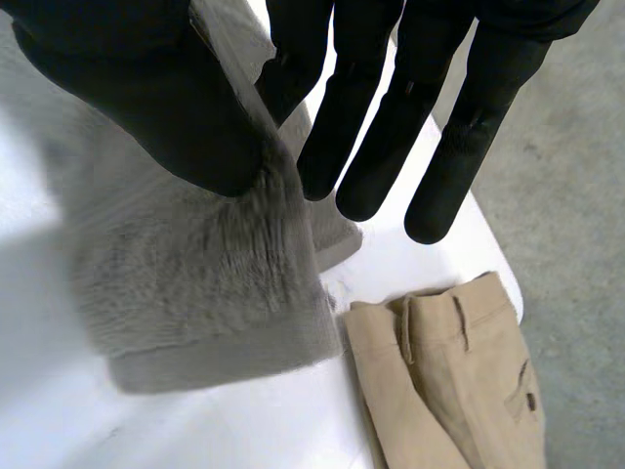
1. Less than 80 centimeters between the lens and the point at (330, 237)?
yes
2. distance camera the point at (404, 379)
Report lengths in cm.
28.2 centimeters
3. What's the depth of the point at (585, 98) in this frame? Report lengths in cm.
50.1 centimeters
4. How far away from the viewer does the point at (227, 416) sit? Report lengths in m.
0.238 meters
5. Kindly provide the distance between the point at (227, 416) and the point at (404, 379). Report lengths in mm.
129 millimeters
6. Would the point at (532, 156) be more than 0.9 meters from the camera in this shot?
no
